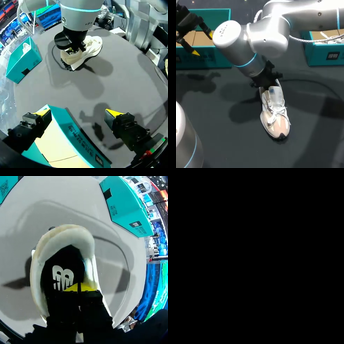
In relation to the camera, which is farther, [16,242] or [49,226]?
[49,226]

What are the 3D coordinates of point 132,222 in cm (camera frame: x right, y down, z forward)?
(21.2, -15.6, 24.0)

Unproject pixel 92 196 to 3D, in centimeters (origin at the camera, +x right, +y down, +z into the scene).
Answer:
(4.1, -25.1, 21.6)

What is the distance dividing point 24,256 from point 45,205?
0.136 metres

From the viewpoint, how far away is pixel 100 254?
0.213 meters

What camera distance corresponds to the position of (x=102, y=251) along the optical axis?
21.8 centimetres

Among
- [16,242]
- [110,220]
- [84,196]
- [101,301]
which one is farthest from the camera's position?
[110,220]

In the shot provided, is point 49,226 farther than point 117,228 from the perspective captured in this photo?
No

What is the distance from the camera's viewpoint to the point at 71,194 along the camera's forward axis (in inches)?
6.68

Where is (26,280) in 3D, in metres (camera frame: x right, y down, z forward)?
(-0.117, 0.043, 0.114)

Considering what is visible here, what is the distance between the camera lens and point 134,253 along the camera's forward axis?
356 millimetres

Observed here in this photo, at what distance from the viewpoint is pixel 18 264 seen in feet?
0.350

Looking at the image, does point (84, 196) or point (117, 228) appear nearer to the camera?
point (84, 196)

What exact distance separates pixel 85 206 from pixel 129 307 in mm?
621

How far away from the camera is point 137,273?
1.291ft

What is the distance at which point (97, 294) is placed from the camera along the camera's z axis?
0.079 m

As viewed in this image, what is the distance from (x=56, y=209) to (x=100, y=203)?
7.55 inches

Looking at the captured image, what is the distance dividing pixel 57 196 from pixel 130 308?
721mm

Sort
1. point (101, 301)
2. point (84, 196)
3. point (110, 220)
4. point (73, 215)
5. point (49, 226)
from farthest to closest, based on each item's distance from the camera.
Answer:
point (110, 220)
point (84, 196)
point (73, 215)
point (49, 226)
point (101, 301)

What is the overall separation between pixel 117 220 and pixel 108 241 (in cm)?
10.9

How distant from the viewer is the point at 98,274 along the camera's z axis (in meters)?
0.208

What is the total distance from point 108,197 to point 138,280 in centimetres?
52.5

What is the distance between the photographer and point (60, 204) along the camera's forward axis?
152mm
